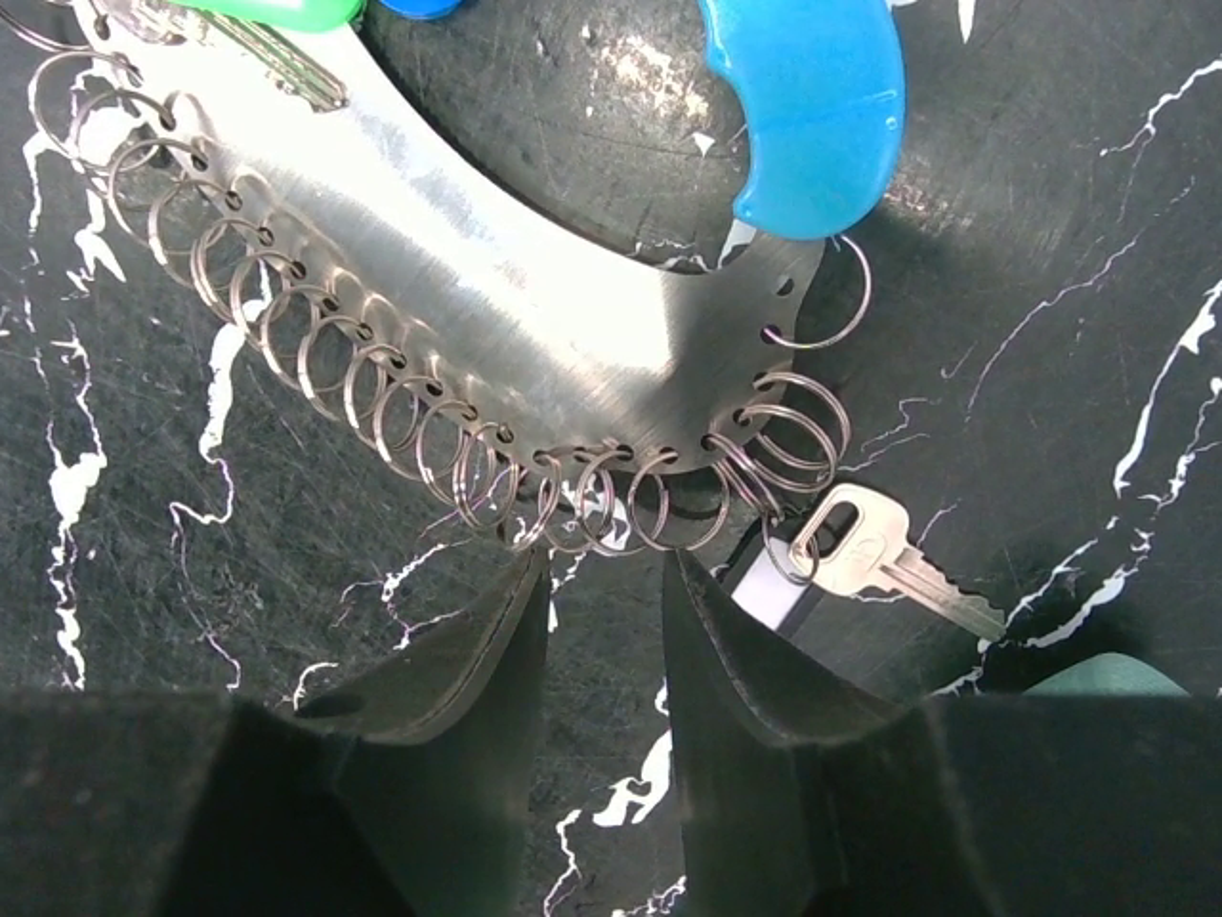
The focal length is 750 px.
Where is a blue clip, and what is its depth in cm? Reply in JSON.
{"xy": [812, 67], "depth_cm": 11.9}
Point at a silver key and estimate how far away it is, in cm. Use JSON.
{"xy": [875, 554], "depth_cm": 16.4}
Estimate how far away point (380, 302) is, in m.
0.162
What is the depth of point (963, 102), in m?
0.128
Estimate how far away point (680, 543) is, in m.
0.175
